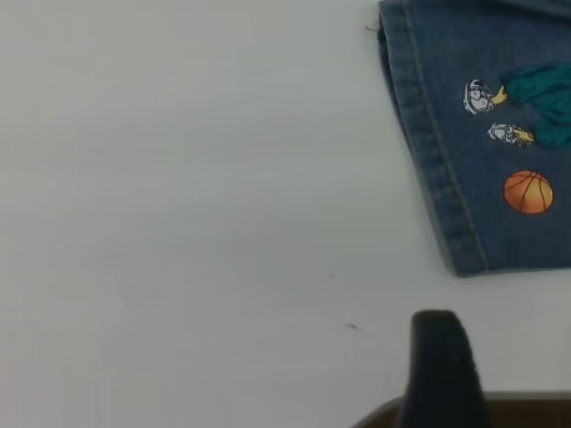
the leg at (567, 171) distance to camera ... 417 mm.
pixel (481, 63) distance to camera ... 453 mm.
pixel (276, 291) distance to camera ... 395 mm.
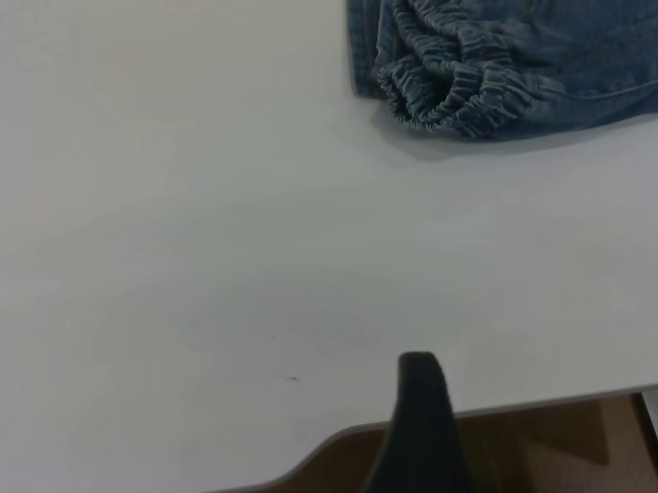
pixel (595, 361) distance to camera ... 391 mm.
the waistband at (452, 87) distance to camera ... 446 mm.
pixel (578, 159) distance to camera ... 474 mm.
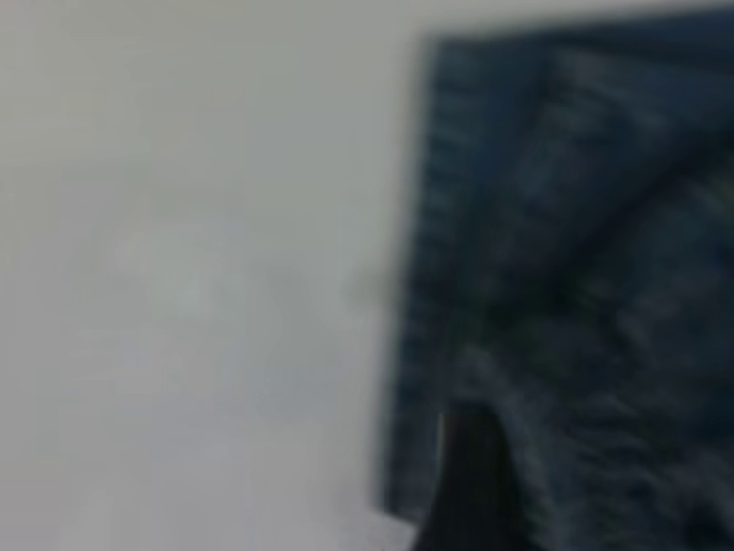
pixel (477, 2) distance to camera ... 305 mm.
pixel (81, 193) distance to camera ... 337 mm.
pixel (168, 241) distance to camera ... 330 mm.
